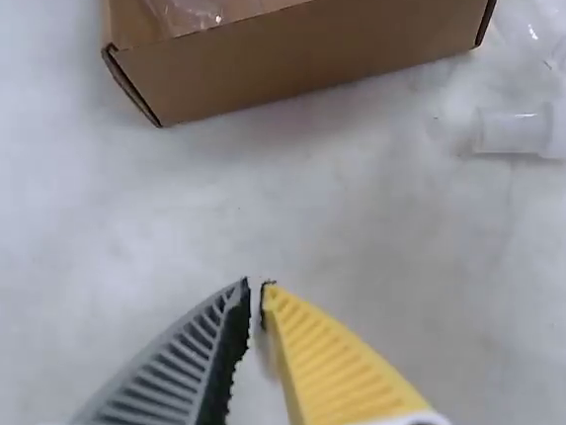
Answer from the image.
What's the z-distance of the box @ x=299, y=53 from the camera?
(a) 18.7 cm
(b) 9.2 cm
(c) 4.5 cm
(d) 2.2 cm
(a) 18.7 cm
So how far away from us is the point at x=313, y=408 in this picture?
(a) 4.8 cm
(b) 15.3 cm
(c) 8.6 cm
(c) 8.6 cm
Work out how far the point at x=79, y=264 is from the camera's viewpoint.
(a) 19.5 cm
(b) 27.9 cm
(a) 19.5 cm
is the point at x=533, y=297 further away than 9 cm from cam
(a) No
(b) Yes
(b) Yes
